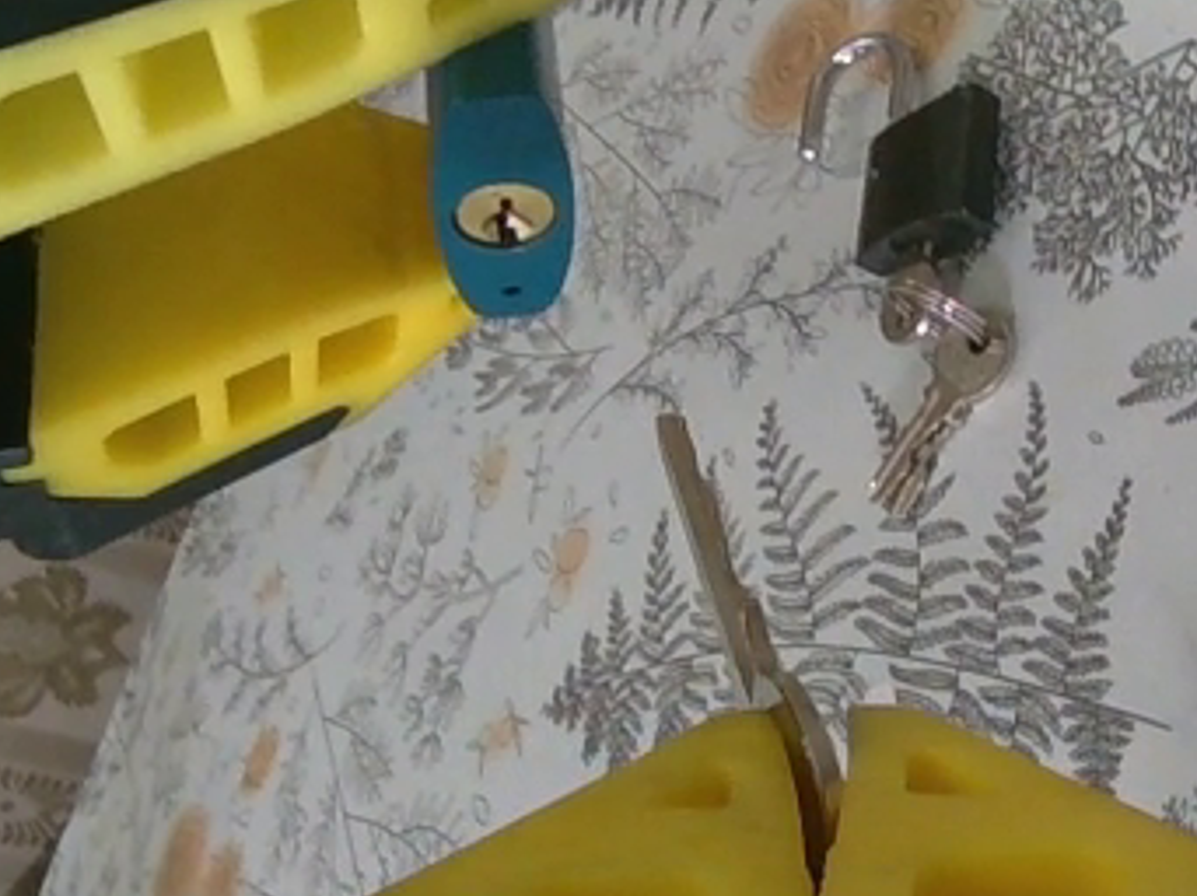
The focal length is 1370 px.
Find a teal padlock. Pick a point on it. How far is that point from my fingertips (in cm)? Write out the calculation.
Where the fingertips would meet: pixel (811, 796), depth ≈ 9.3 cm
Teal padlock: pixel (498, 155), depth ≈ 13.8 cm
Forward = object depth − fingertip depth = 13.8 − 9.3 = 4.5 cm
Right of the fingertips ≈ -3.1 cm
Down from the fingertips ≈ -4.8 cm
Total distance = √(forward² + right² + down²) = √(4.5² + (-3.1)² + (-4.8)²) = 7.3 cm
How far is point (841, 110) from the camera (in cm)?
31.0
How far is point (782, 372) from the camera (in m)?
0.286
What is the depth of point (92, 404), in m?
0.140
